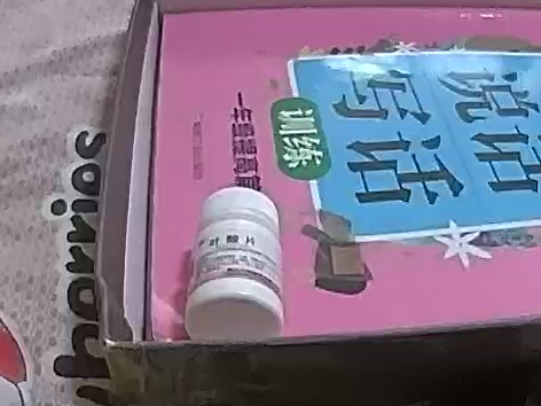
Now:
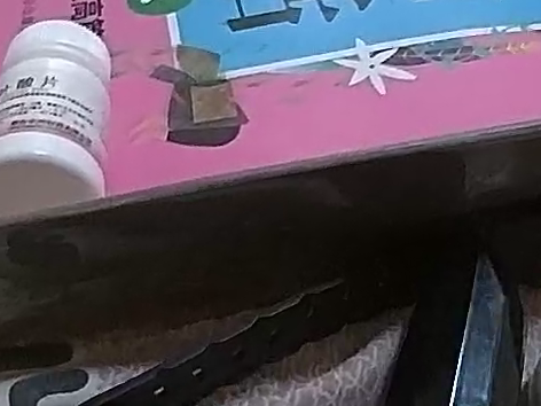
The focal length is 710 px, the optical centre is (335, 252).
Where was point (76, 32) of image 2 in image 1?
[259, 199]
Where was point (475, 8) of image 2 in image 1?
[537, 202]
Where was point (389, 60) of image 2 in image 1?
[473, 241]
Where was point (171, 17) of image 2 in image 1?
[313, 184]
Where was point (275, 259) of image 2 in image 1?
[395, 383]
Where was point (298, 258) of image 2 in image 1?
[410, 384]
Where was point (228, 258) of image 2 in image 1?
[367, 380]
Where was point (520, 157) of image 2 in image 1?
out of view
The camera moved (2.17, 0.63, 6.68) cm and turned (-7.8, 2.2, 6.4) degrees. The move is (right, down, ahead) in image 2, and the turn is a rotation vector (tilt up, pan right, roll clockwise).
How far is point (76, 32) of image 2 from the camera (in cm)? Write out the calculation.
Same point in image 1: (259, 199)
Lens distortion: too large to triangulate
Depth by eye ≈ 14.0 cm
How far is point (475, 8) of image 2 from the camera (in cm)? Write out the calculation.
Same point in image 1: (537, 202)
Lens distortion: too large to triangulate
Depth by eye ≈ 18.2 cm
